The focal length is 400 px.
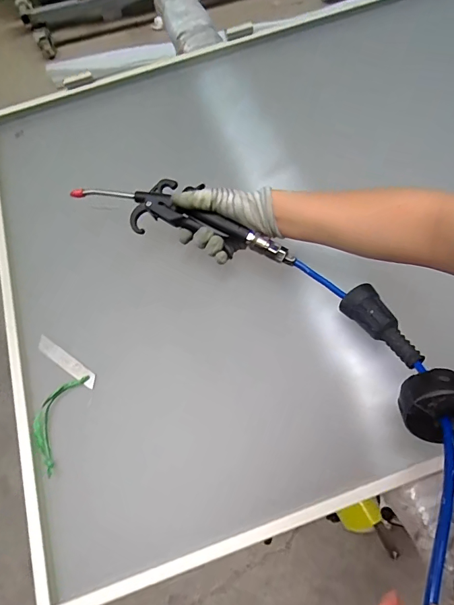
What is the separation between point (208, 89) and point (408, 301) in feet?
1.679

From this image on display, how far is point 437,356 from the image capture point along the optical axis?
54.4 centimetres

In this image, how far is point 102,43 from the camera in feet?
7.847

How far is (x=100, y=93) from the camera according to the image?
0.717 metres

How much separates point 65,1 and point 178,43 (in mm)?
1795

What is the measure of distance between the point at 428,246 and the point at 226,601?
116.8cm

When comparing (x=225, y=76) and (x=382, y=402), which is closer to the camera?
(x=382, y=402)

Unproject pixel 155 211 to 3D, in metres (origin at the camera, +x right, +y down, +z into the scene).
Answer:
(-0.095, -0.120, 0.526)

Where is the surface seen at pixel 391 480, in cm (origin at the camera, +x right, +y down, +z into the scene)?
(17.2, 18.6, 41.6)

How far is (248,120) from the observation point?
65.5 cm

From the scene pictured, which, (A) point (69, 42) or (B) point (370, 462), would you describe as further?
(A) point (69, 42)

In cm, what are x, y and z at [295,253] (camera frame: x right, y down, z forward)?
(9.6, -6.8, 55.8)

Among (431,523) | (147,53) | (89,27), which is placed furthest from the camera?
(89,27)

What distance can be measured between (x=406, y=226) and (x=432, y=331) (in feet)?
0.675

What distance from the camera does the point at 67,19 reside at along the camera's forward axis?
218.9 centimetres

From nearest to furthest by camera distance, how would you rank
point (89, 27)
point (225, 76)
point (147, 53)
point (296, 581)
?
point (225, 76)
point (296, 581)
point (147, 53)
point (89, 27)

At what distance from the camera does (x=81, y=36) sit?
2.315m

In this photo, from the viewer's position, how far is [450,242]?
373 mm

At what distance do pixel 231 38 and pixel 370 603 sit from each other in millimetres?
1412

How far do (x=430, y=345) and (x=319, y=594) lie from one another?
929mm

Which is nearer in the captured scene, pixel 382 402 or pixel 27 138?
pixel 382 402

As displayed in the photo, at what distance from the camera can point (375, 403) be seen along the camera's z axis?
1.601 feet

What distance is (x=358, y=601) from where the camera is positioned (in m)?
1.091
